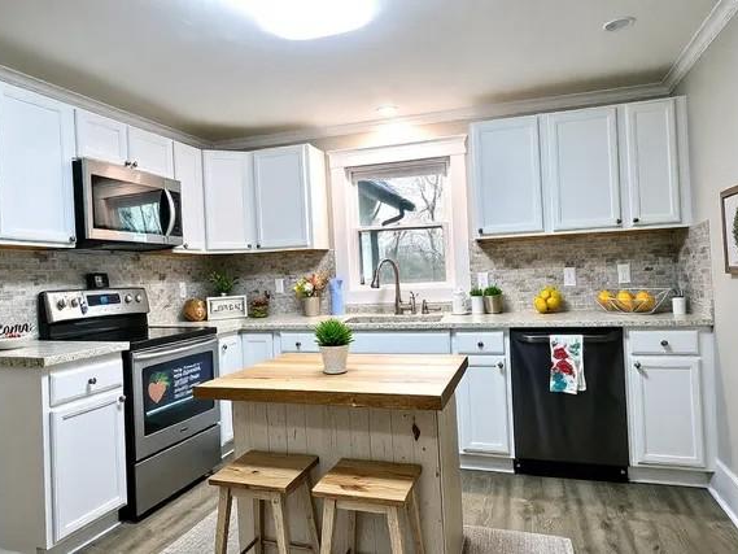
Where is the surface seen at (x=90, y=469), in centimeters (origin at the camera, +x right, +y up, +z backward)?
(-130, -90, -229)

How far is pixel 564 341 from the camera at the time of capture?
2.84m

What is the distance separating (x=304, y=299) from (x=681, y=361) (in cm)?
249

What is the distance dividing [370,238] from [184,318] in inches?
61.9

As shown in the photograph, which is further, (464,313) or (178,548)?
(464,313)

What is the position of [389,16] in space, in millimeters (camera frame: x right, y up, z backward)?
(92, 1159, -2210)

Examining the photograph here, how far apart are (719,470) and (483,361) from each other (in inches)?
50.6

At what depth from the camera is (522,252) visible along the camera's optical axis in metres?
3.54

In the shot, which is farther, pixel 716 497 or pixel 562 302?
pixel 562 302

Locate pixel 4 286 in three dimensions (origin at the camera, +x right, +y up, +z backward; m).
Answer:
(-1.88, -0.05, -2.52)

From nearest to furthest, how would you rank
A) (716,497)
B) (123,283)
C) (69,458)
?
(69,458)
(716,497)
(123,283)

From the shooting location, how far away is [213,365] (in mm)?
3176

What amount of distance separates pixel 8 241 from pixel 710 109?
349 centimetres

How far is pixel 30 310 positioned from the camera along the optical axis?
263 centimetres

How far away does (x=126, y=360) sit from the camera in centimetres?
252

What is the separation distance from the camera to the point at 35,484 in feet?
6.91

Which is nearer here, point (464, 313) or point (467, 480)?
point (467, 480)

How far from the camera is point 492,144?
3279mm

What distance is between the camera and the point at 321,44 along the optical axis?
244 cm

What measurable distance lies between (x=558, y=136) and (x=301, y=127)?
1.88 m

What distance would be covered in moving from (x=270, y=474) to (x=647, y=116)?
2.90 m

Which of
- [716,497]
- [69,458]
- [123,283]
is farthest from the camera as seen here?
[123,283]

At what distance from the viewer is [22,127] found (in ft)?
7.67
